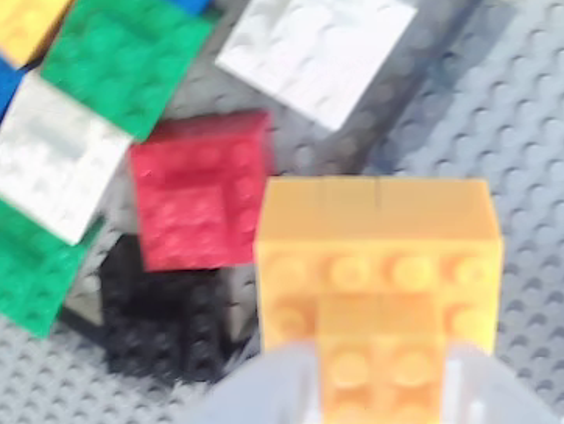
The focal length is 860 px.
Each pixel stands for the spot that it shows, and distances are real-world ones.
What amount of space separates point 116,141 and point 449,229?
4.37 inches

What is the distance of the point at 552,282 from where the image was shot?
21.9cm

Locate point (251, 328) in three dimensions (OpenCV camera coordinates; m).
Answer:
(-0.009, 0.033, 0.242)

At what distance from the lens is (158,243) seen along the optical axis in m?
0.21

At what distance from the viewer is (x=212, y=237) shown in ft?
0.68

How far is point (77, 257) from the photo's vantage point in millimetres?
224

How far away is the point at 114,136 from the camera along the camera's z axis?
203 millimetres

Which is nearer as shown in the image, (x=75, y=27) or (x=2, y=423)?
(x=75, y=27)

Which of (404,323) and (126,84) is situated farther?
(126,84)

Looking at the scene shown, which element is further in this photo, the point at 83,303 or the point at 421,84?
the point at 83,303

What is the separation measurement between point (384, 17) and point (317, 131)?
0.139ft

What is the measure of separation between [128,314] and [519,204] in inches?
4.20

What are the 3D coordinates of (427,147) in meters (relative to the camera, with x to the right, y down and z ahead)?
(0.037, -0.016, 0.214)

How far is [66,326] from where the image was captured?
246mm

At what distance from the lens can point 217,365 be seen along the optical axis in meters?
0.23

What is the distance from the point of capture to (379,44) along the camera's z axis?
0.18m

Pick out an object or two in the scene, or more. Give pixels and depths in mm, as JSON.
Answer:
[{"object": "orange Lego brick", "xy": [376, 279], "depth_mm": 115}]
